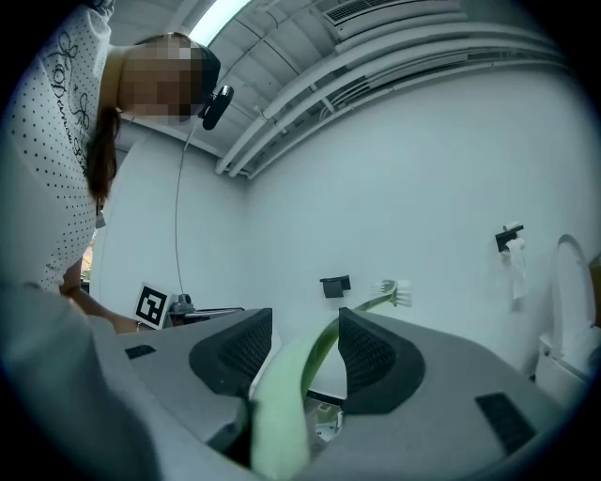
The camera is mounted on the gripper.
Measured from the camera, point (317, 309) is 101 cm away.
From the camera's viewpoint, the farther of point (315, 304) and point (226, 162) is point (226, 162).
Measured point to point, point (386, 175) and point (315, 304) are 107 cm apart.
A straight line from point (226, 162) to point (250, 277) would be 139 cm long.
The depth at point (386, 175) is 84 cm.
The image puts point (223, 258) at a depth of 142 cm.
